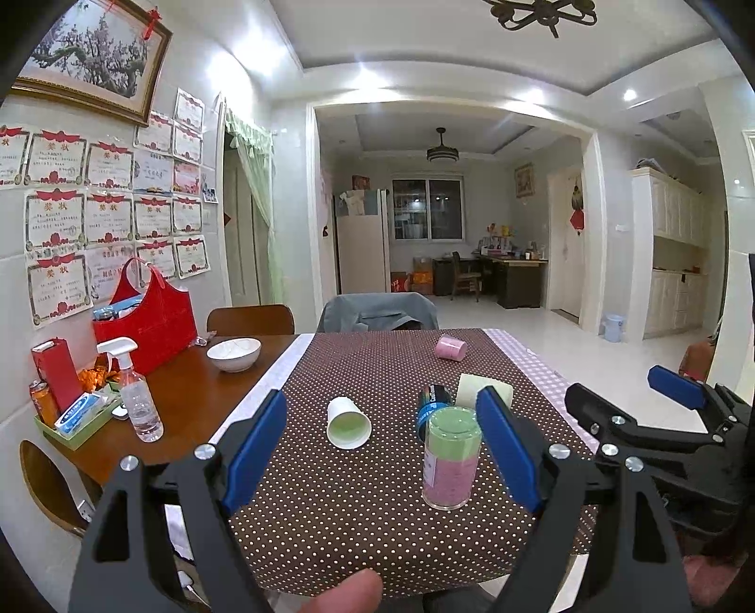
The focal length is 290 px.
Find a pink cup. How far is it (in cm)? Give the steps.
Position in the image: (451, 348)
Opposite edges: (435, 345), (465, 352)
Apparent size = √((465 − 435)² + (352 − 345)²) = 31 px
True size ≈ 8.3 cm
Distance = focal length × true size / apparent size = 290 × 8.3 / 31 = 77.6 cm
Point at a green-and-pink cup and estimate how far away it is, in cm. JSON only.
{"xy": [451, 458], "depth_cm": 28.5}
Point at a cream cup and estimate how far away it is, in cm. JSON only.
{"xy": [469, 387], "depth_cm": 49.7}
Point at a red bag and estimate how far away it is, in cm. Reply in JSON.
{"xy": [151, 320], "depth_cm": 73.1}
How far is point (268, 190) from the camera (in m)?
2.243
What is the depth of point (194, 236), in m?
1.262
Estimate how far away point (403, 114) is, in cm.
302.6
